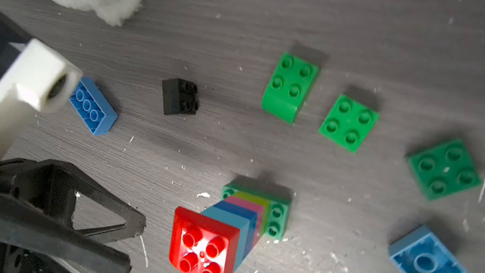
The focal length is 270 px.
Hey, how wide's the green square brick @ (348,122)? I need it in meters.
Answer:
0.032
From this vantage point, how far off is the red brick @ (203,251)? I need it in meters.
Answer:
0.168
please estimate depth for the rounded green brick @ (290,91)
I need it in meters.
Answer:
0.225
Depth to the green square brick @ (348,122), please. I need it in meters.
Answer:
0.210
